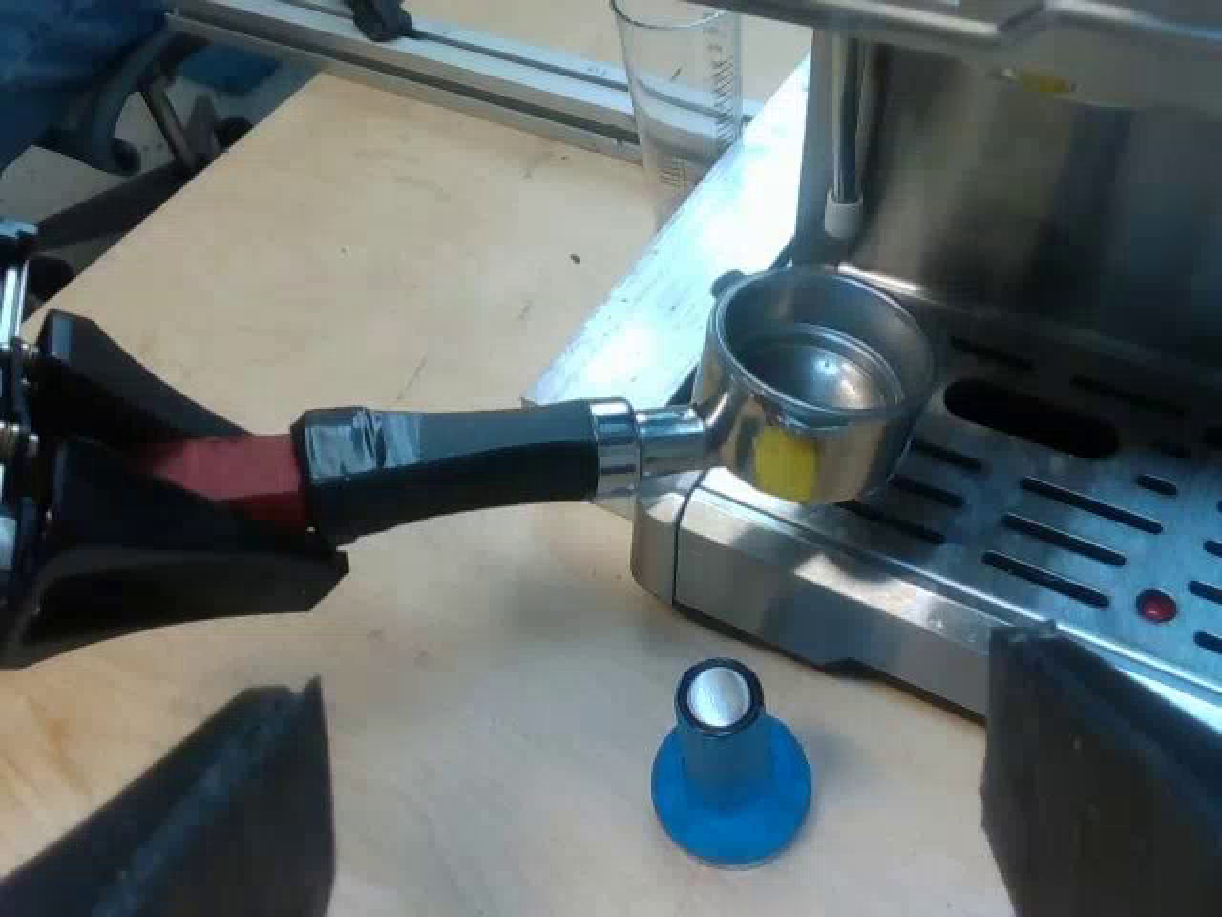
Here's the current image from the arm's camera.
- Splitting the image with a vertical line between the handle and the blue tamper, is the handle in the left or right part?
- left
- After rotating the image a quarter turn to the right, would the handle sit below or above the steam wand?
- above
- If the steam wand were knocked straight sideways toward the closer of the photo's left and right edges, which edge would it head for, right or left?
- right
